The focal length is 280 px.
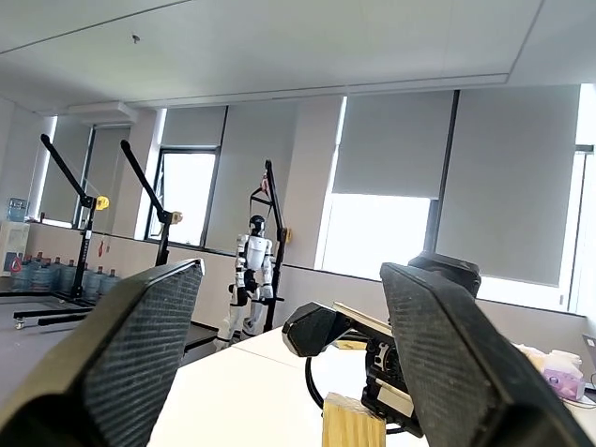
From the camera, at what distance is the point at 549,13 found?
1584 mm

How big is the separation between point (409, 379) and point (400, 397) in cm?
12.8

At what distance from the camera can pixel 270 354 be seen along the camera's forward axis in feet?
2.59

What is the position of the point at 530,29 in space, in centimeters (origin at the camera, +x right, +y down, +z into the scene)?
(135.7, -113.0, 172.3)

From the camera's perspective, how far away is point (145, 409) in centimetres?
6.3

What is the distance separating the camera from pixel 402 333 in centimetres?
7.8

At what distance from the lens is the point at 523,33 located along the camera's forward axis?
68.95 inches

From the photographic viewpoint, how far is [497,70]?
6.844 ft

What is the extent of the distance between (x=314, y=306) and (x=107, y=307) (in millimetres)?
176

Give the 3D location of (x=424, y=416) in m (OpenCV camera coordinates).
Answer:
(0.033, 0.051, 0.071)

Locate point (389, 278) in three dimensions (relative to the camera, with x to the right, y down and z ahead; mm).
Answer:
(31, 19, 97)

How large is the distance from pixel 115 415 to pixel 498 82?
283.9 cm

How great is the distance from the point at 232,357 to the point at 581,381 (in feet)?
3.60

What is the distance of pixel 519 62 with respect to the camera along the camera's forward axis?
197.2cm

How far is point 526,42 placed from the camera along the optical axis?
1.82 metres

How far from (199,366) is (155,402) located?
26.76 inches

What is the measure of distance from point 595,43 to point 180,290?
8.561ft

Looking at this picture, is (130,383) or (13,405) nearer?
(13,405)

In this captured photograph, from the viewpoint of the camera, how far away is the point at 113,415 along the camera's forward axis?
0.166 feet
